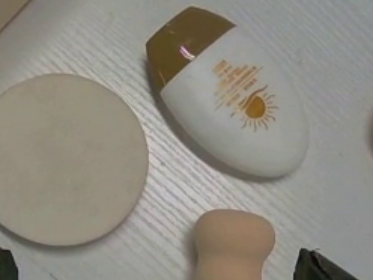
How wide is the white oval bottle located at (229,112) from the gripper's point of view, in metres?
0.056 m

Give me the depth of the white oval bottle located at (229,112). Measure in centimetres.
29.6 cm

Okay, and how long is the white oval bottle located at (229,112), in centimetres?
9.9 cm

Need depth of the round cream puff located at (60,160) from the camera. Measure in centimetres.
29.6 cm

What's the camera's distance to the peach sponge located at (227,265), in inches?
10.9 in

